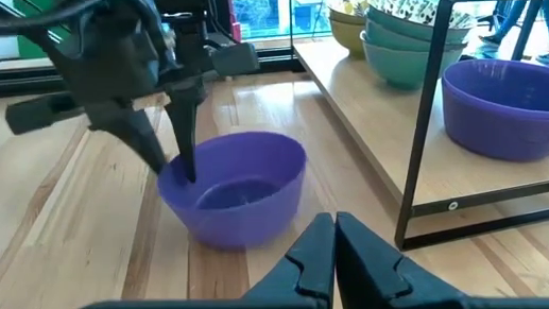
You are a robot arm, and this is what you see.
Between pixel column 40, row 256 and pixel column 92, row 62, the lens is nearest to pixel column 92, row 62.
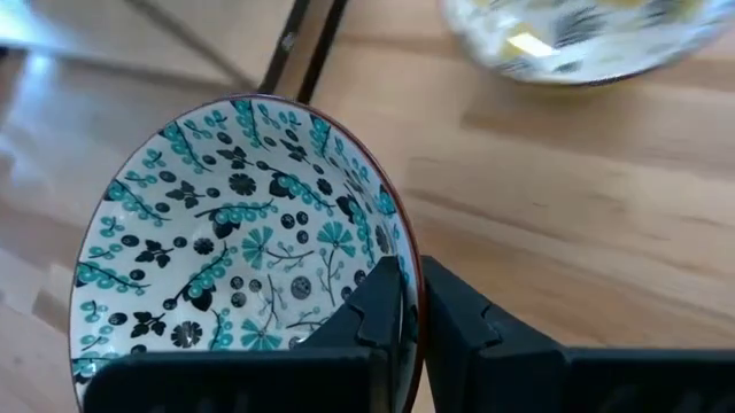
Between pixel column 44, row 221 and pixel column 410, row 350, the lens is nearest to pixel column 410, row 350.
